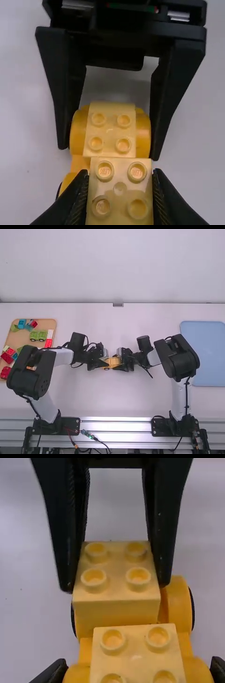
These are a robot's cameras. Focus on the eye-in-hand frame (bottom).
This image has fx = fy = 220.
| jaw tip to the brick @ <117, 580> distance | 0.04 m |
